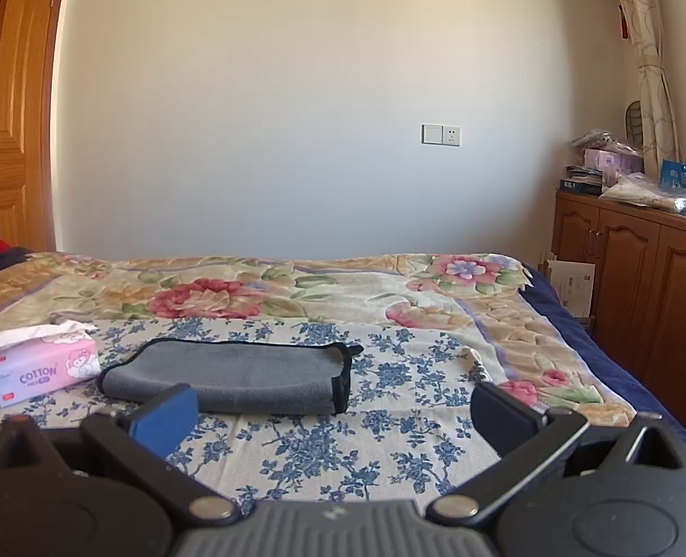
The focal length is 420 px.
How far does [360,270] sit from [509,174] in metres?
1.093

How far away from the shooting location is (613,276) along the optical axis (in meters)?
1.282

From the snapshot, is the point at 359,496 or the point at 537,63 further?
the point at 537,63

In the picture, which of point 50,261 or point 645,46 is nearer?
point 50,261

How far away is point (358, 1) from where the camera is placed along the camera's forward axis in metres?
1.534

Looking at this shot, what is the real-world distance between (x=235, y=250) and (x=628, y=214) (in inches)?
63.99

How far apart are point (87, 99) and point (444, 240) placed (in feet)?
6.131

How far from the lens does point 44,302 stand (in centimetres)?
74.6

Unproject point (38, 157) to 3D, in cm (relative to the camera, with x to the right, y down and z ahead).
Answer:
(-149.7, -61.4, 158.3)

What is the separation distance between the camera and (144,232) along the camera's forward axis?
183.2cm

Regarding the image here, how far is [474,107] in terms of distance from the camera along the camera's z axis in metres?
1.653

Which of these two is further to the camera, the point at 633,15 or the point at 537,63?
the point at 537,63

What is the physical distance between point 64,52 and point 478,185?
2194mm

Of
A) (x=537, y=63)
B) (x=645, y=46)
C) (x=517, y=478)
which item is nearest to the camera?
(x=517, y=478)

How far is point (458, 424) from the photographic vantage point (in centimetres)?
40.8

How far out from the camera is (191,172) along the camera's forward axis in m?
1.752

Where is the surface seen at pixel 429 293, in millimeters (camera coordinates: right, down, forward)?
(194, 32, 917)

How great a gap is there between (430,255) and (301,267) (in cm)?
34.7

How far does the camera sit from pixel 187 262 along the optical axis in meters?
1.077

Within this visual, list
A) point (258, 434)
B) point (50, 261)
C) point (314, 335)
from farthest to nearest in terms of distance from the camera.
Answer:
point (50, 261)
point (314, 335)
point (258, 434)

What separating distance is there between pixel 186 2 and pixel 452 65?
125.4cm

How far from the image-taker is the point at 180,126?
1693mm

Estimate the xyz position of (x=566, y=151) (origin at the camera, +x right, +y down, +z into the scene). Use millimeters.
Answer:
(1044, -597, 1678)
